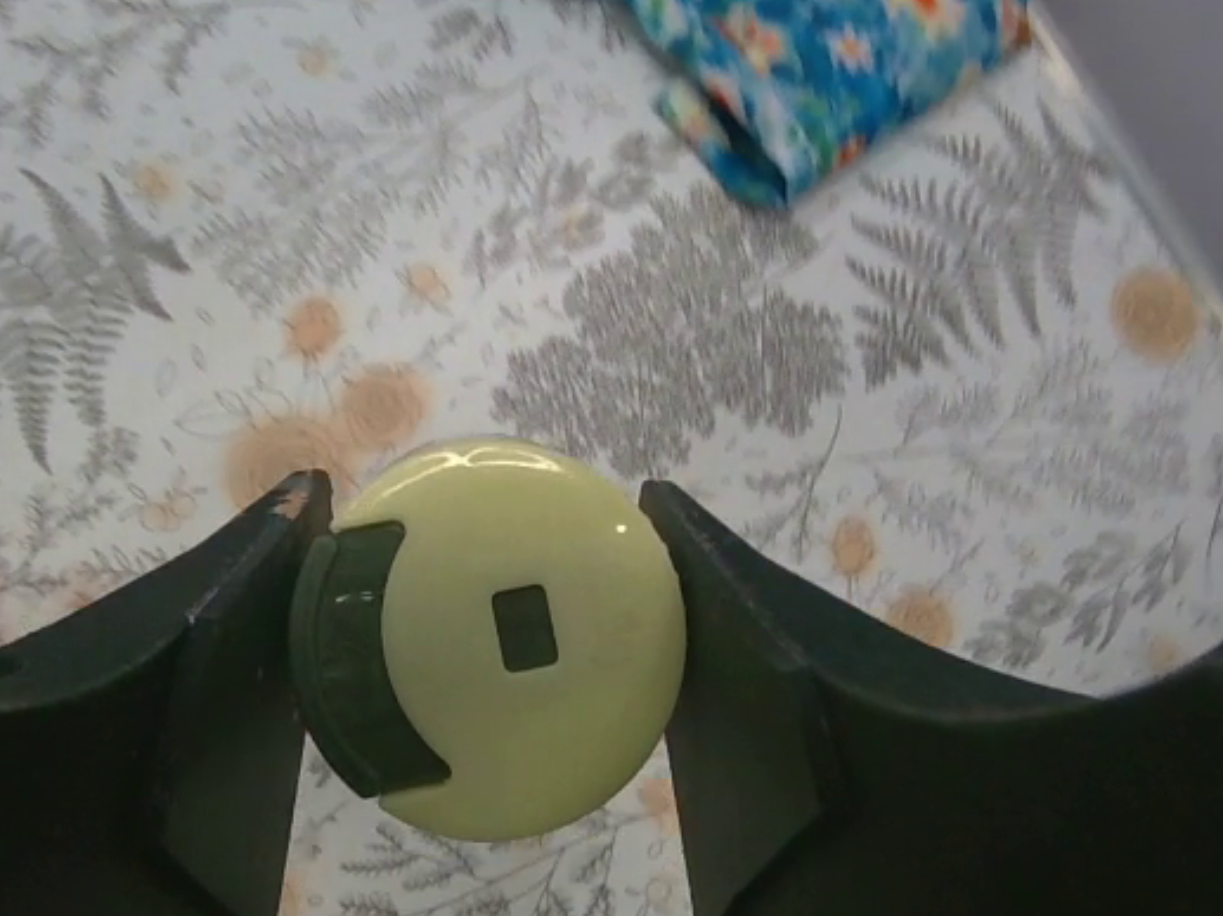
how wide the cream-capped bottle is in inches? about 1.8 inches
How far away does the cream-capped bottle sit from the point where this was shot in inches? about 4.2 inches
